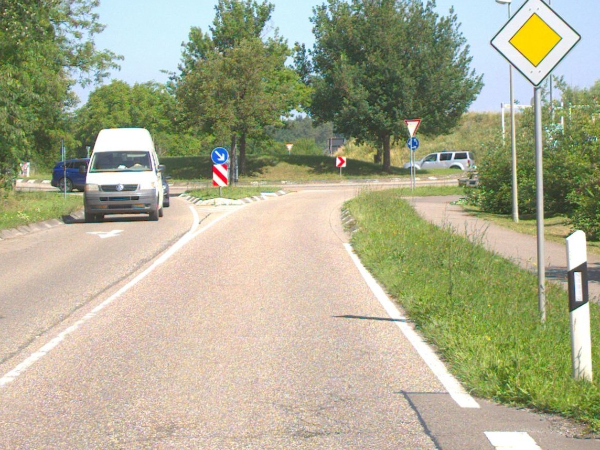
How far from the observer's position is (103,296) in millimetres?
19301

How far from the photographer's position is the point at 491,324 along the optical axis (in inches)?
546

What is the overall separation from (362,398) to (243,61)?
65.1 metres

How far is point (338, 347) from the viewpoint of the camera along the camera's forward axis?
14201 mm

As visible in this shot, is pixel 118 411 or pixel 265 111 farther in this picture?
pixel 265 111

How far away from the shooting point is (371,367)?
42.1 feet

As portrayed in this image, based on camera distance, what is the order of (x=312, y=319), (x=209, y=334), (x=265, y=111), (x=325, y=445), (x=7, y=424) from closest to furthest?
1. (x=325, y=445)
2. (x=7, y=424)
3. (x=209, y=334)
4. (x=312, y=319)
5. (x=265, y=111)

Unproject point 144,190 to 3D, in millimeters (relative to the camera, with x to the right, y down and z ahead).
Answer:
(-3955, -886, 45672)

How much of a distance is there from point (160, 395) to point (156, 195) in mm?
34507

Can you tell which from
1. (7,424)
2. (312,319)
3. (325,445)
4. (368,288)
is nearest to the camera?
(325,445)

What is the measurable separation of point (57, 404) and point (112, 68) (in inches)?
2315

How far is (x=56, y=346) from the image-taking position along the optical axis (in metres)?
14.2

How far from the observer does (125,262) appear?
25399mm

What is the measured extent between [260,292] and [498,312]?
5217 millimetres

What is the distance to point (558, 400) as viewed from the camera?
10.8 meters

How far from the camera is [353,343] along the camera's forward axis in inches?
571

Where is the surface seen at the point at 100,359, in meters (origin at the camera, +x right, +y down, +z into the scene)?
(-1.49, 0.99, 13.39)

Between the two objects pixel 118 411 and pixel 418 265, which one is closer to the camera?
pixel 118 411

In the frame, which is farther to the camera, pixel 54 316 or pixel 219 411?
pixel 54 316

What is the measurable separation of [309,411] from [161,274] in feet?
41.2

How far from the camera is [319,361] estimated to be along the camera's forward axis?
13.3 metres

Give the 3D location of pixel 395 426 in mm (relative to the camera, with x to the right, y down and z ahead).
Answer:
(537, 1124, 10110)

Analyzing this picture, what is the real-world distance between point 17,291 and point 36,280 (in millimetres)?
1915
